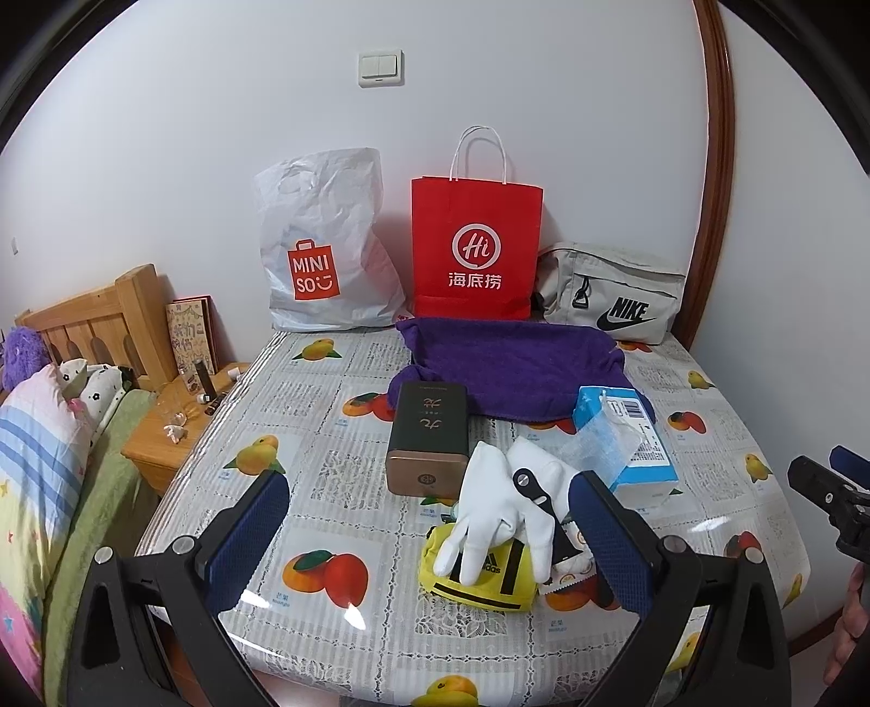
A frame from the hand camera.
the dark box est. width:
78 mm
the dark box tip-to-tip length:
133 mm
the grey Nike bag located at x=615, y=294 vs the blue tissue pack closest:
the blue tissue pack
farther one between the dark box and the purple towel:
the purple towel
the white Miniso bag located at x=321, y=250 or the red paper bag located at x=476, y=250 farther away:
the red paper bag
